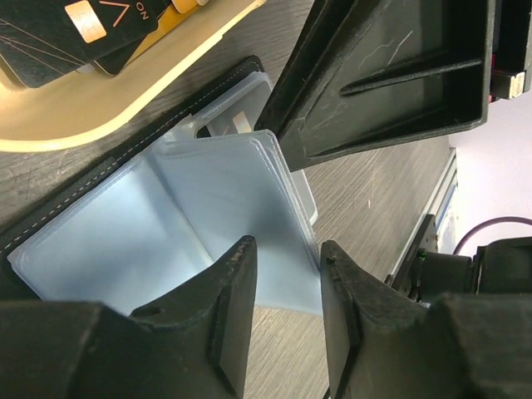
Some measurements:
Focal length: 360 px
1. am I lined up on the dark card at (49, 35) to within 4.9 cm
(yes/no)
No.
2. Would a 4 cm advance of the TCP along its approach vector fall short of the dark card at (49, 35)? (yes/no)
No.
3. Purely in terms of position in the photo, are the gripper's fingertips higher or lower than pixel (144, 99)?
Lower.
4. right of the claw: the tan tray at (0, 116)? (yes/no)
No.
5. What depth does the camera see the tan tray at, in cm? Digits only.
9.3
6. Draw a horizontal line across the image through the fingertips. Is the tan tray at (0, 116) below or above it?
Above.
